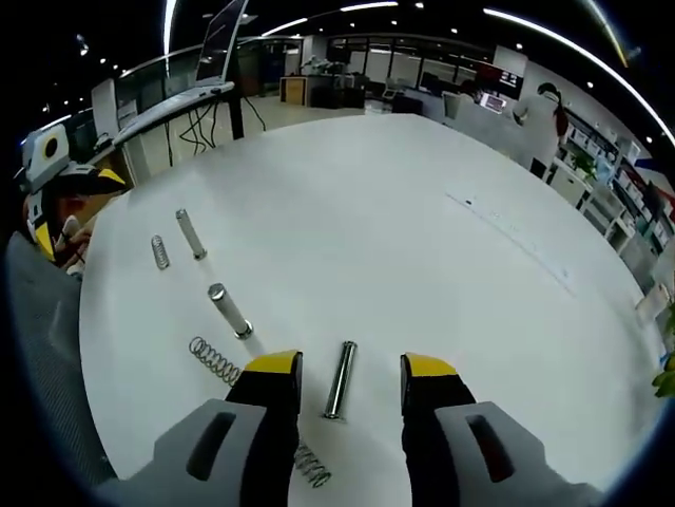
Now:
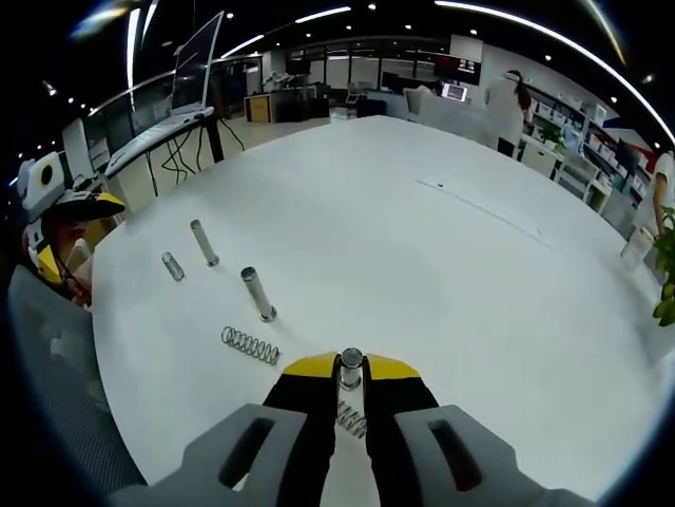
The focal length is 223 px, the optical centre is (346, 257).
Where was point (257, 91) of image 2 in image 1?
[295, 73]
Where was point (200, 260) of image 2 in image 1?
[188, 251]
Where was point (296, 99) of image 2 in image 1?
[333, 86]
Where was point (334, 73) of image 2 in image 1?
[374, 66]
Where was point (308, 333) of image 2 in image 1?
hidden
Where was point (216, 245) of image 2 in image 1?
[207, 236]
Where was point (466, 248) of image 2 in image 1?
[484, 285]
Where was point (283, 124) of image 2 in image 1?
[316, 109]
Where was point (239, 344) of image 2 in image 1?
[206, 359]
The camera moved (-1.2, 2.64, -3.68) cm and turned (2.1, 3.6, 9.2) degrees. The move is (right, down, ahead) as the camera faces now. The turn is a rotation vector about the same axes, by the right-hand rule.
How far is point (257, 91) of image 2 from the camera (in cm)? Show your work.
Same point in image 1: (295, 73)
Lens distortion: too large to triangulate
Depth by eye ≈ 448.1 cm
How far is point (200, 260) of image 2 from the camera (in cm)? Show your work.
Same point in image 1: (188, 251)
Lens distortion: too large to triangulate
Depth by eye ≈ 23.3 cm
